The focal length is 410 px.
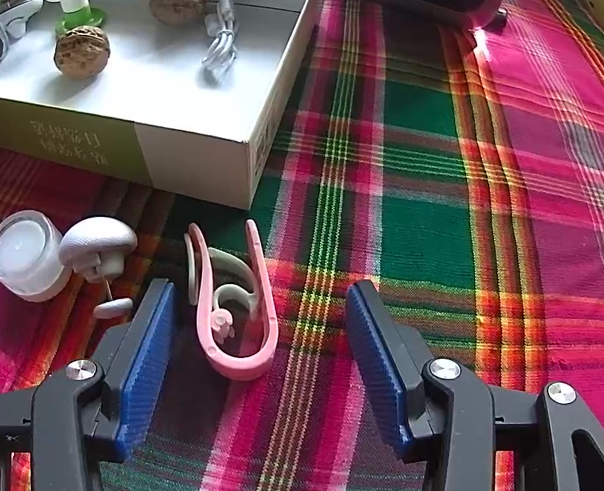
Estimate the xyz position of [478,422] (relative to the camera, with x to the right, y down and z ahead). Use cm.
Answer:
(3.3, 3.3, 6.6)

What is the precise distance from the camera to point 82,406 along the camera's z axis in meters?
0.067

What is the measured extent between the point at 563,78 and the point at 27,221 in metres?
0.312

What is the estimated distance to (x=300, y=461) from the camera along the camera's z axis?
0.108 meters

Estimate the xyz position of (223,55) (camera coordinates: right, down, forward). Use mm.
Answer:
(-37, -91, 181)

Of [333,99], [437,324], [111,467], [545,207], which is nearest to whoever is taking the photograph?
[111,467]

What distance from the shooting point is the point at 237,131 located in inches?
6.57

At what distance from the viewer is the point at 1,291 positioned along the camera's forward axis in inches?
4.75

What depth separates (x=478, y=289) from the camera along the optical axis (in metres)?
0.140

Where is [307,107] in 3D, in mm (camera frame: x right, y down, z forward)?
(3, -62, 180)

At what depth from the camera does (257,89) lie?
181mm

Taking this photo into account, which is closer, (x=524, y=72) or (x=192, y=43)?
(x=192, y=43)

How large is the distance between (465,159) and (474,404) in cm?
12.8

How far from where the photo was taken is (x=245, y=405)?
11.5 cm

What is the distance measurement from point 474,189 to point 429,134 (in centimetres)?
3.5

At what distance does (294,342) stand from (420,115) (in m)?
0.124

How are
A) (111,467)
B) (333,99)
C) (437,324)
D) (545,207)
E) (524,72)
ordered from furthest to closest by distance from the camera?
1. (524,72)
2. (333,99)
3. (545,207)
4. (437,324)
5. (111,467)

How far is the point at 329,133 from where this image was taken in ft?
0.568

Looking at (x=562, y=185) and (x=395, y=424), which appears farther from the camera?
(x=562, y=185)

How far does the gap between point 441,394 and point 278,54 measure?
0.179m

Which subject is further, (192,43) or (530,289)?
(192,43)

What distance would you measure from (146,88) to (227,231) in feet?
0.295

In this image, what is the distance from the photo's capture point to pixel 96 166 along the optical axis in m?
0.143
